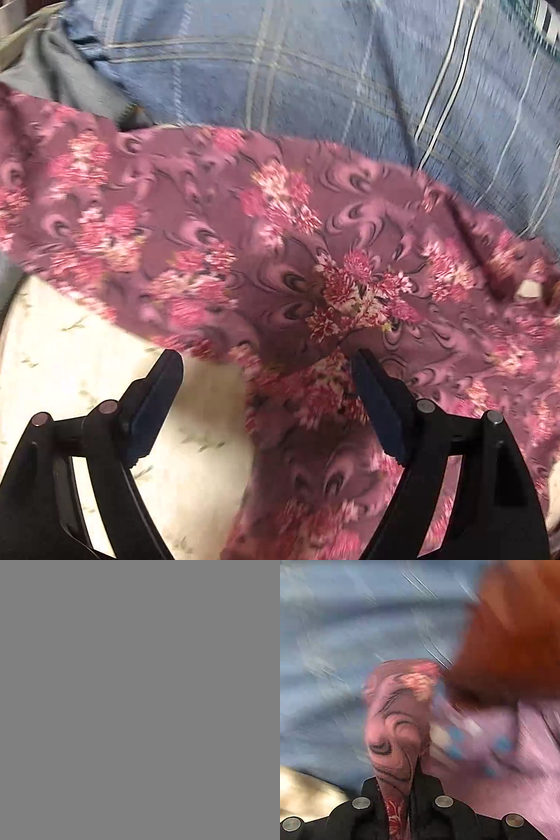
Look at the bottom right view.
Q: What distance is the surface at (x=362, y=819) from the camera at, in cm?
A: approx. 7.7 centimeters
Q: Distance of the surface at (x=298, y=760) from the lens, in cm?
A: approx. 21.1 centimeters
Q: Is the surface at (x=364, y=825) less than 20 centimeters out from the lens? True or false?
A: true
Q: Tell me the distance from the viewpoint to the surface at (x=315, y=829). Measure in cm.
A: approx. 6.8 centimeters
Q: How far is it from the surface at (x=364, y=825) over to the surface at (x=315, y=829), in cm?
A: approx. 2.0 centimeters
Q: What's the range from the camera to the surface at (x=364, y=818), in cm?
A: approx. 7.7 centimeters
